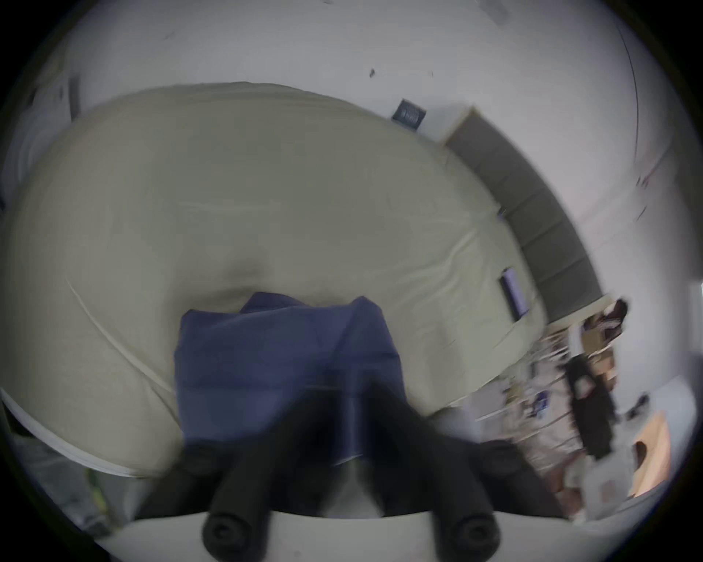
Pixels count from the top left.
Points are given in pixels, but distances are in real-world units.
Between point x=419, y=103 and point x=231, y=301, the distance is 50.2 inches.
The vector from point x=198, y=296 to point x=272, y=145 has a length of 15.3 inches.
Comparing point x=272, y=145 with point x=231, y=301, the nearer to the camera is point x=231, y=301.
Checking point x=514, y=198 against point x=419, y=103, the farther from the camera turns out to be point x=419, y=103.
